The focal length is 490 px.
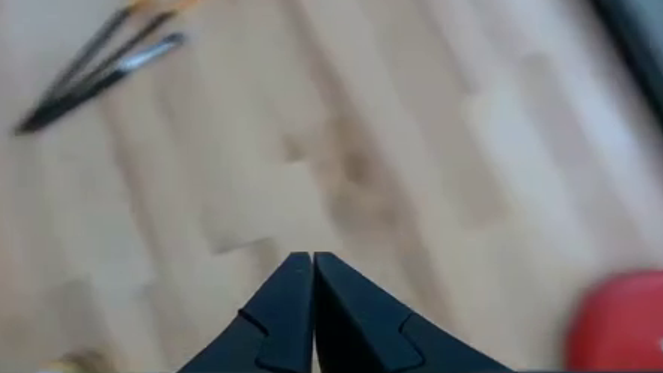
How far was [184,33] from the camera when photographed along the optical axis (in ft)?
1.216

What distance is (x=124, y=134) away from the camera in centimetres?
34.6

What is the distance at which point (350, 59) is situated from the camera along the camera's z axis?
389 mm

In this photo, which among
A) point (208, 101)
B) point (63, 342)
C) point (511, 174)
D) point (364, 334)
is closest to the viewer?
point (364, 334)

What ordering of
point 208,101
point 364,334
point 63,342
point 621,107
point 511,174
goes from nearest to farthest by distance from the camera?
point 364,334
point 63,342
point 208,101
point 511,174
point 621,107

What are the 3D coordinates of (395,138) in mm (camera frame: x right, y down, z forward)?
(48, -36, 380)

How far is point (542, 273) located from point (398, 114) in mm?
157

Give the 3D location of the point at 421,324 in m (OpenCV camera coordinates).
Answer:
(0.013, 0.021, 0.074)

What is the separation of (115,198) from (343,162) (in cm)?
16.8

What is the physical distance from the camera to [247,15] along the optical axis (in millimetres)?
383

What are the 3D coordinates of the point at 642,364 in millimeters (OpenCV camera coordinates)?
(204, 118, 343)

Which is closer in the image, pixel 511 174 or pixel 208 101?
pixel 208 101

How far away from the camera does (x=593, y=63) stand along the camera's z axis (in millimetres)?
422

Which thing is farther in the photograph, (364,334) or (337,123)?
(337,123)

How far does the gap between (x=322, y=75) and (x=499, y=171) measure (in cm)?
15.3

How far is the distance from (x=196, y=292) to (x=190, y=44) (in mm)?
189

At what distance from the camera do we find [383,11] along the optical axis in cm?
40.3

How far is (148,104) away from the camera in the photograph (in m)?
0.354

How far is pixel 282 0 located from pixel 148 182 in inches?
7.06

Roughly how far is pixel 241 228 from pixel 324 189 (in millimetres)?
67

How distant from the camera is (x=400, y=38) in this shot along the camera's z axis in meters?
0.400

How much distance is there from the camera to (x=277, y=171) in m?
0.359

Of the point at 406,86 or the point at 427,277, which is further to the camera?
the point at 406,86
